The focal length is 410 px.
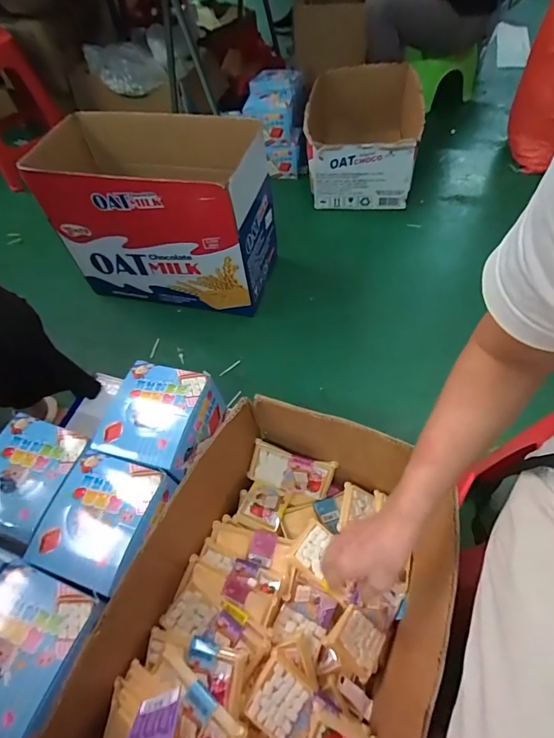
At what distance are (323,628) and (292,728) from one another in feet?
0.380

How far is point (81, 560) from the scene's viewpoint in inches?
21.65

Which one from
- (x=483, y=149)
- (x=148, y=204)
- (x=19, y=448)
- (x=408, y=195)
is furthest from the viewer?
(x=483, y=149)

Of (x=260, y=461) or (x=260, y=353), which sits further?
(x=260, y=353)

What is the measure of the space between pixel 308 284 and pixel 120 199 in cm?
60.1

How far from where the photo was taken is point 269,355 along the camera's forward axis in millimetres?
1193

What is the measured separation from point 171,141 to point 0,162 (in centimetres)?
110.3

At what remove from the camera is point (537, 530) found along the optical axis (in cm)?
34.9

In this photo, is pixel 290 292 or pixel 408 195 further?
pixel 408 195

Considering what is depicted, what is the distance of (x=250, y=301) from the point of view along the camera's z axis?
3.909 feet

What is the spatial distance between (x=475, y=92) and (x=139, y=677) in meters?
2.424

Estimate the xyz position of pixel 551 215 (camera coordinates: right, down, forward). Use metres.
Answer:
(0.141, -0.079, 0.210)

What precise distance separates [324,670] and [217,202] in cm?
88.9

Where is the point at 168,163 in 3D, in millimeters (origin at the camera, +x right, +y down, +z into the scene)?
(-312, -590, 1177)

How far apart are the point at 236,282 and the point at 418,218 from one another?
72.2 cm

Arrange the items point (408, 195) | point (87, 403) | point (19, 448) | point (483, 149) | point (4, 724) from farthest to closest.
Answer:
1. point (483, 149)
2. point (408, 195)
3. point (87, 403)
4. point (19, 448)
5. point (4, 724)

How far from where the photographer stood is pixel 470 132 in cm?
174.1

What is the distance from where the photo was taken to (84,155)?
1212 millimetres

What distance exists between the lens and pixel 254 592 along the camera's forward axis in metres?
0.575

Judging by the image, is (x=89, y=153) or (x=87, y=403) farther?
(x=89, y=153)

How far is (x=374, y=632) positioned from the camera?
56.5cm

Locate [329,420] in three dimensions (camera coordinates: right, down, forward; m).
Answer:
(0.073, 0.072, 0.569)

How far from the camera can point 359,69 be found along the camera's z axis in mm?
1457
